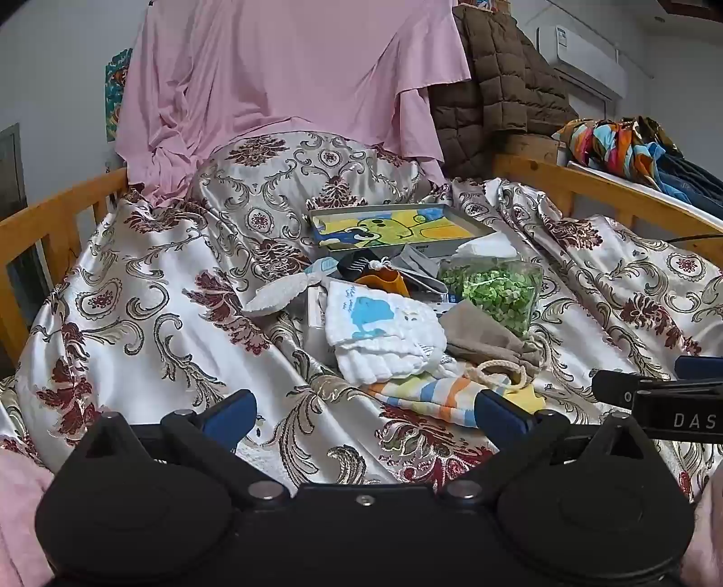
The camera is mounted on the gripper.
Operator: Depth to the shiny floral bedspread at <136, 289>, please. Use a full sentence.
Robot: Seen from the camera, the shiny floral bedspread at <136, 289> lies at a depth of 30.2 cm.
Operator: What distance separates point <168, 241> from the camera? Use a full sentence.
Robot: The image puts point <168, 241> at a depth of 42.4 cm.
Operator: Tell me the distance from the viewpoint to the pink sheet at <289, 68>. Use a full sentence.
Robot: Looking through the camera, the pink sheet at <289, 68> is about 93.9 cm away.
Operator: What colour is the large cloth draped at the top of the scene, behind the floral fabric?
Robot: The large draped cloth is pink.
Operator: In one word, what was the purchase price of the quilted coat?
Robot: Unknown
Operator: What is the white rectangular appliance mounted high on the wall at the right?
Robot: It is an air conditioner.
